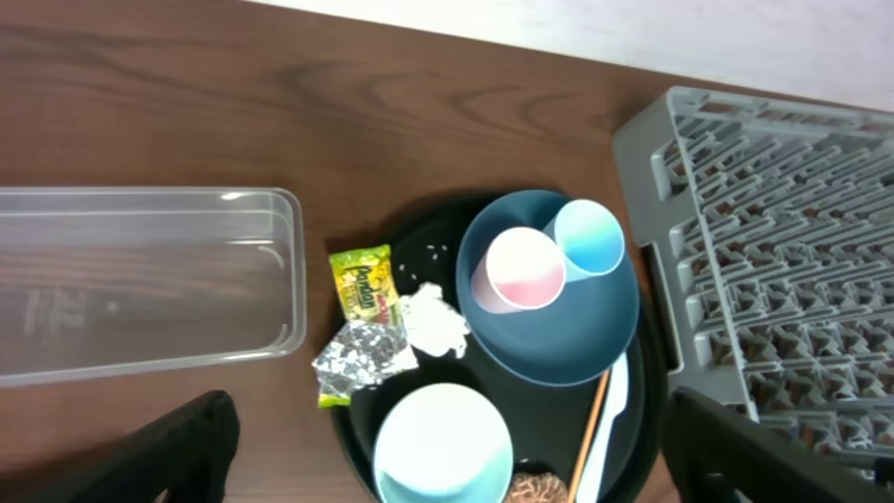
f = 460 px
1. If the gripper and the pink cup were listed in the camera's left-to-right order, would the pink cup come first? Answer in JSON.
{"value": "no"}
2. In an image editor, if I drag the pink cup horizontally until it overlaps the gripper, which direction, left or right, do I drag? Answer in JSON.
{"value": "left"}
